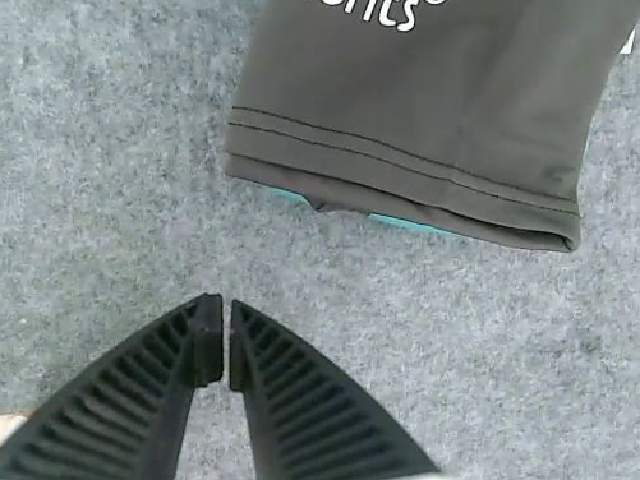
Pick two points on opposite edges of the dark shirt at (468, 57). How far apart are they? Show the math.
Real span ≈ 14.2 cm
Edge pixels: (259, 17), (604, 83)
Apparent span = sqrt((604 - 259)^2 + (83 - 17)^2) = 351 px
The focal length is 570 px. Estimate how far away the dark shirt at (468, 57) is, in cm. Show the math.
Distance = focal length * real span / apparent span = 570 * 14.2 / 351 = 23.1 cm
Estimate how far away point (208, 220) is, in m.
0.258
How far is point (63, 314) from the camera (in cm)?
25.2
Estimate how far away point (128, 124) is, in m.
0.245
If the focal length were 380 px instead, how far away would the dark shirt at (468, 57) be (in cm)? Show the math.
Distance = focal length * real span / apparent span = 380 * 14.2 / 351 = 15.4 cm
